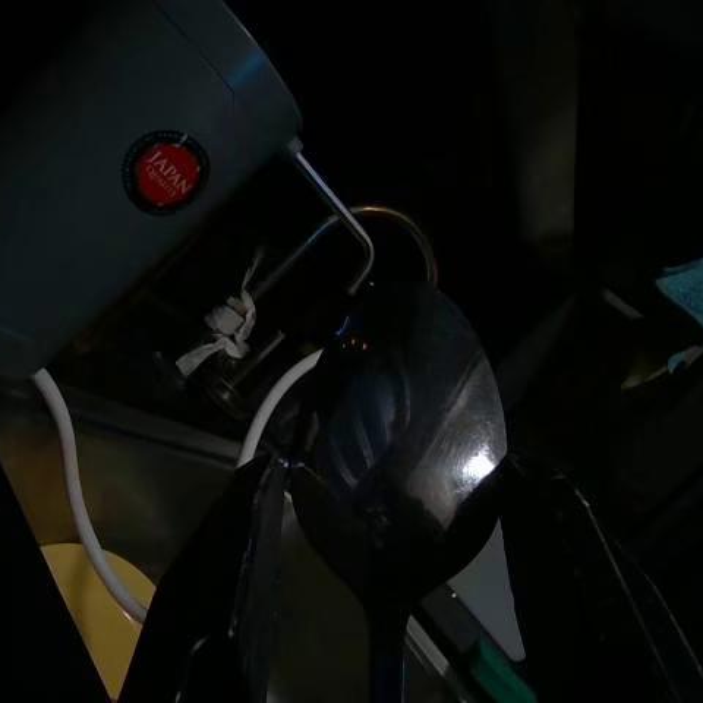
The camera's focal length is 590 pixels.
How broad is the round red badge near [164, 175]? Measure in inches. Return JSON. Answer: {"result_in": 1.7}
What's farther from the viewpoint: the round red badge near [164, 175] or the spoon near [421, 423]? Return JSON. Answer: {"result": "round red badge"}
